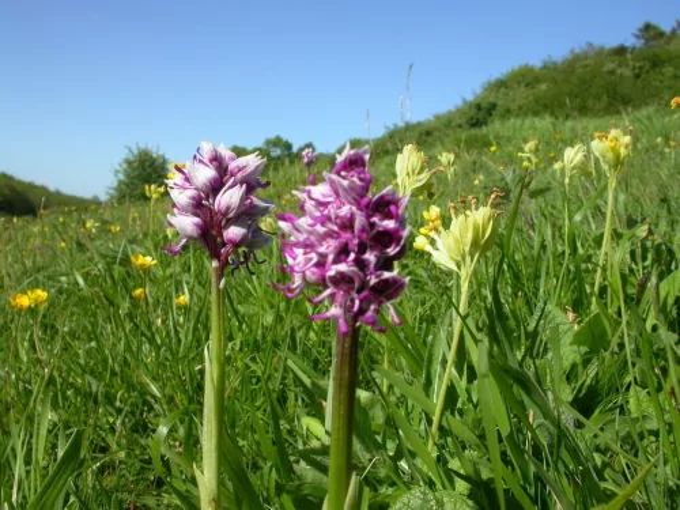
Kindly provide the distance between the yellow wildflower at <463, 235> and the green stem at <450, 358>.
[1] 55mm [2] 32mm
1
Find the distance between the green stem at <450, 358> and the camera.
[1] 392mm [2] 587mm
1
